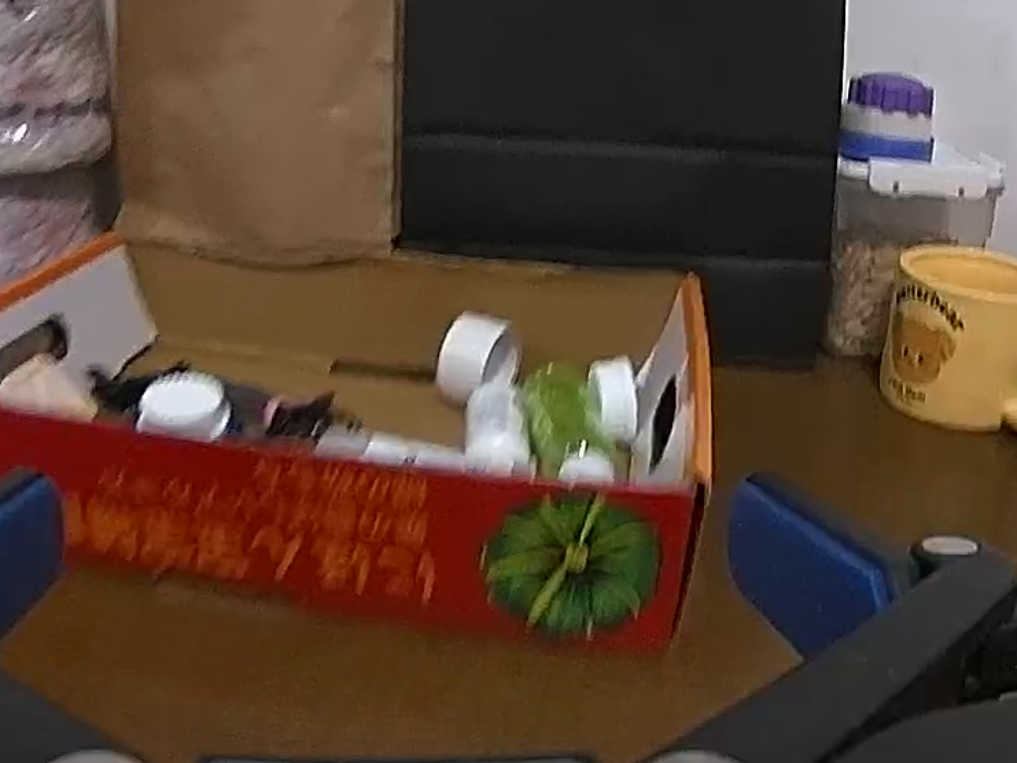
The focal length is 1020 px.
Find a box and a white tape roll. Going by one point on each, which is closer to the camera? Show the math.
Box: pixel (431, 545), depth ≈ 33.1 cm
White tape roll: pixel (476, 353), depth ≈ 50.5 cm
Comparison: 33.1 < 50.5
Closer to the camera: box
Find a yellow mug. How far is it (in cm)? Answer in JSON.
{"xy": [972, 335], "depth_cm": 47.2}
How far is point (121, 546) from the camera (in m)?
0.365
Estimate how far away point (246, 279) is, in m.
0.577
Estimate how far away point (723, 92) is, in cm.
55.1
